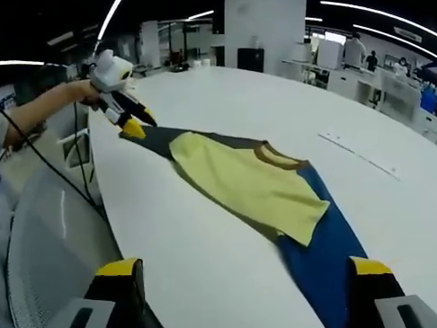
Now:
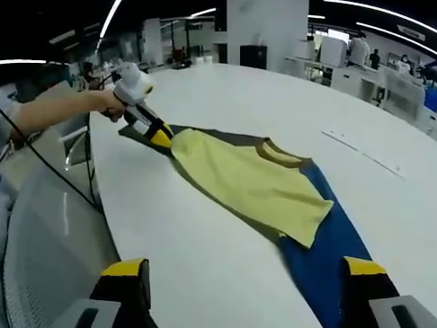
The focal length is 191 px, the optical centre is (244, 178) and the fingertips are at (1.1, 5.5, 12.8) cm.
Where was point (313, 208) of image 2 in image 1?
[310, 209]
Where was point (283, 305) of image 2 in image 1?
[283, 302]
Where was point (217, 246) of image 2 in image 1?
[217, 245]
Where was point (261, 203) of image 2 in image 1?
[260, 204]
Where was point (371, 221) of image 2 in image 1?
[367, 220]
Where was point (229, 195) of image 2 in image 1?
[229, 196]
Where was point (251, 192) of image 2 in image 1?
[250, 193]
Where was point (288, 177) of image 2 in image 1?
[285, 179]
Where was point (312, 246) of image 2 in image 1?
[310, 245]
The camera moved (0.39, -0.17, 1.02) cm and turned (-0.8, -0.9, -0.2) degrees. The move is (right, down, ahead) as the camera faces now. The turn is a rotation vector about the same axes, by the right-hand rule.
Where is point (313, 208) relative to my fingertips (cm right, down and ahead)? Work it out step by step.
Match in image 1: (310, 209)
Lens distortion: small
Without the rotation = (310, 209) rotated by (0.8, 0.9, 0.2) degrees = (313, 207)
Disparity in y = 207 - 208 = -1 px, too small to triangulate
Depth ≈ 28.7 cm
Right of the camera ≈ 10.9 cm
Down from the camera ≈ 4.9 cm
From the fingertips = (right, down, depth) - fingertips = (10.9, 4.9, 28.7) - (1.1, 5.5, 12.8) = (9.8, -0.6, 15.9) cm
Between the fingers? no
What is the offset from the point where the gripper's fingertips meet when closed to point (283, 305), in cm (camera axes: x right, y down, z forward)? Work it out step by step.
Match in image 1: (283, 302)
Lens distortion: too large to triangulate
Depth ≈ 19.3 cm
Right of the camera ≈ 4.8 cm
Down from the camera ≈ 15.8 cm
From the fingertips = (right, down, depth) - fingertips = (4.8, 15.8, 19.3) - (1.1, 5.5, 12.8) = (3.7, 10.3, 6.5) cm
Between the fingers? no
